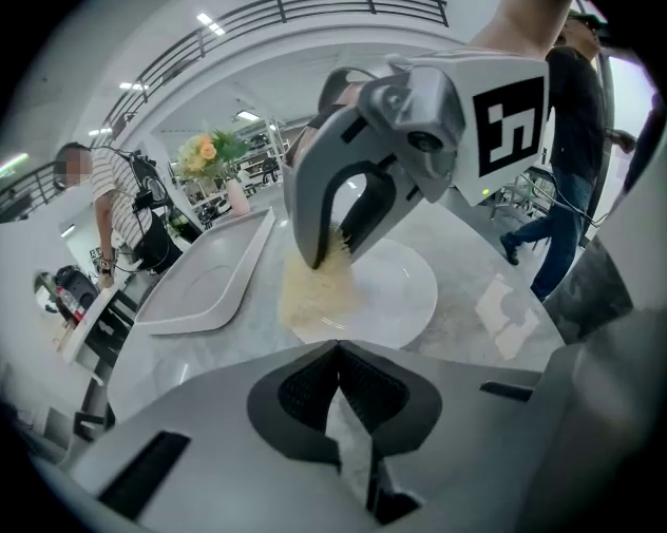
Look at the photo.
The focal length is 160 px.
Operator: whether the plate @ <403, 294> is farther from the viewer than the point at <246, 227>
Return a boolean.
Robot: false
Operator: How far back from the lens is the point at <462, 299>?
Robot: Close to 12.4 cm.
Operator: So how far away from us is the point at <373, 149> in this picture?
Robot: It's 9.0 cm away.
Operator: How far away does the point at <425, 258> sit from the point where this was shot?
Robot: Approximately 17.4 cm.
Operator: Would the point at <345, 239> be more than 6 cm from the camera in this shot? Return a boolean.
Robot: true
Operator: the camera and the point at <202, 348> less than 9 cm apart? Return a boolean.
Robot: false
